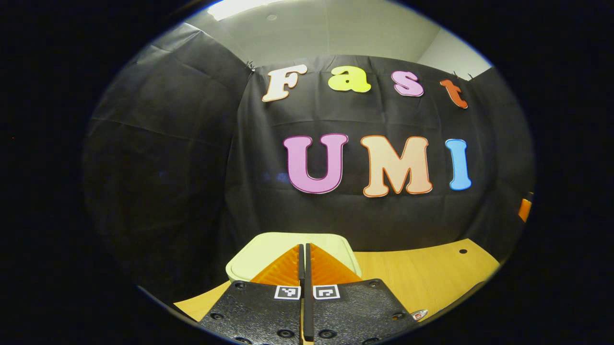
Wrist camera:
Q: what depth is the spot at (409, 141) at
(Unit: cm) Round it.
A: The spot at (409, 141) sits about 59 cm away.
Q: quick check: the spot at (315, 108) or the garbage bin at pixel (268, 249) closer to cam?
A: That's the garbage bin at pixel (268, 249).
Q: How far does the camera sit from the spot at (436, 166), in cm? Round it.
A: 55 cm, roughly.
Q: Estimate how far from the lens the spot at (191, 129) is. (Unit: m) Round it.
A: I'd estimate 0.49 m.
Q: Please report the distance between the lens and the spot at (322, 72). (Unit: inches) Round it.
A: Somewhere near 28 in.
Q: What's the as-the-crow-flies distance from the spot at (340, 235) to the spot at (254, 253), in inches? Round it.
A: It's about 23 in.
